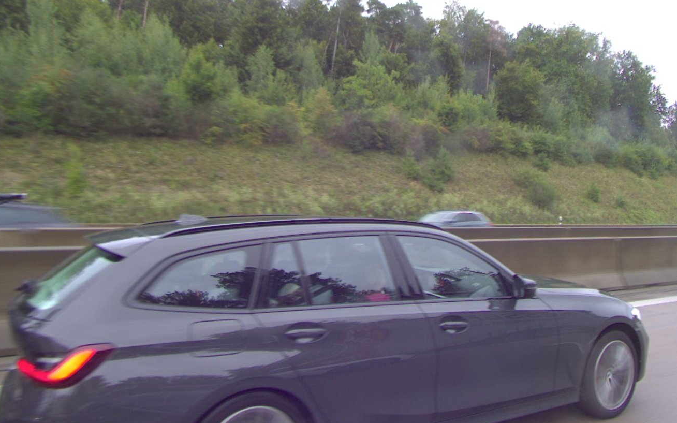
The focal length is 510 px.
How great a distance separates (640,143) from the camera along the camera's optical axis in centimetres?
7297

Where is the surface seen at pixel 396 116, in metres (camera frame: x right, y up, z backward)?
(4.96, 7.76, -43.18)

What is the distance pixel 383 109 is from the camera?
42.6m

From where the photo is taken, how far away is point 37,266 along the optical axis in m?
2.92

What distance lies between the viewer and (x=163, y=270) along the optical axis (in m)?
3.63

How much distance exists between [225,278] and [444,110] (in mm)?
49413

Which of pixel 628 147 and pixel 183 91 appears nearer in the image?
pixel 183 91

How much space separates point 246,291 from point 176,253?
383mm

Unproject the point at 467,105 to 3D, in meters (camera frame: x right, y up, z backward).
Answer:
(17.39, 13.82, -68.60)

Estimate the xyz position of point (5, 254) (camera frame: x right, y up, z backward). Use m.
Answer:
(-1.34, -0.17, -2.08)

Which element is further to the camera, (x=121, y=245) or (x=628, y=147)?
(x=628, y=147)

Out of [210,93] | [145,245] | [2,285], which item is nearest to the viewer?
[2,285]

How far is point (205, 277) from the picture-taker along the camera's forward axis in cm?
249

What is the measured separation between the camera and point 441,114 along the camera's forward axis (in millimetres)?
49042

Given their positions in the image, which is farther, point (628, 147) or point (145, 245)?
point (628, 147)

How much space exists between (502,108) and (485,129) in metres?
29.1

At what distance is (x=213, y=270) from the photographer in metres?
2.48

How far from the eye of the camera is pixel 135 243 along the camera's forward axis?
7.81 feet

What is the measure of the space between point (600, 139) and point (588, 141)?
194 centimetres

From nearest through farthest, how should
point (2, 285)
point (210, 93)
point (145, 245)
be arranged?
point (2, 285), point (145, 245), point (210, 93)

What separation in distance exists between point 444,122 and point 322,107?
47.5 feet

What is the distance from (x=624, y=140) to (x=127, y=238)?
8366 cm

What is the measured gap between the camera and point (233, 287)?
2.55 meters
